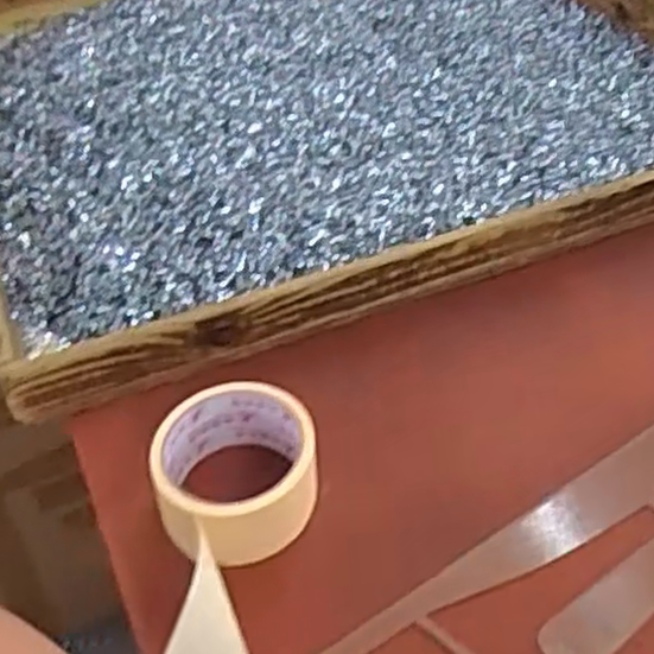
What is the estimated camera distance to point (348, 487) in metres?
0.556

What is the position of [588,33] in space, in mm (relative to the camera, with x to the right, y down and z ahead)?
(297, -333, 924)

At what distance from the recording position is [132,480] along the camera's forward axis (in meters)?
0.561

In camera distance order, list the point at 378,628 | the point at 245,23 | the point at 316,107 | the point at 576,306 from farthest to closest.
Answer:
the point at 245,23 > the point at 316,107 > the point at 576,306 > the point at 378,628

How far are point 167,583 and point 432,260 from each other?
0.278 m

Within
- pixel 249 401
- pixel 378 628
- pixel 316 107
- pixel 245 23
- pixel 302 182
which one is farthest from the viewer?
pixel 245 23

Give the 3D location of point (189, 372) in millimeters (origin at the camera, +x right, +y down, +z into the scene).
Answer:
(-93, 29, 614)

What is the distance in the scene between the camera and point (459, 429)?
1.935 feet

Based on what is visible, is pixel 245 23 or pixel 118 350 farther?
pixel 245 23

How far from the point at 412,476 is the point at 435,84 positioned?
445 mm

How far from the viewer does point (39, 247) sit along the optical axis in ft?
2.228

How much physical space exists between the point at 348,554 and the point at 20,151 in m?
0.461

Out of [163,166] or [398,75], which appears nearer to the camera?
[163,166]

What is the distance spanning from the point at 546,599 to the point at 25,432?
2.082 feet

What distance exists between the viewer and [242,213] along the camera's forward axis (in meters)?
0.699

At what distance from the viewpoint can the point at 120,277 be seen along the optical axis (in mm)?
645

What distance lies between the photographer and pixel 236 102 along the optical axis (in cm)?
81.3

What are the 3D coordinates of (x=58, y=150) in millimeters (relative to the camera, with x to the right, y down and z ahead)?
(-229, -154, 756)

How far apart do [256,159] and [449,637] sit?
1.413 feet

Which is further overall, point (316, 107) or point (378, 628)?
point (316, 107)

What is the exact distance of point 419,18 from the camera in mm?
935

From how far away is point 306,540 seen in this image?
0.530 metres

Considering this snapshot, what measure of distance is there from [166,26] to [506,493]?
0.642 meters
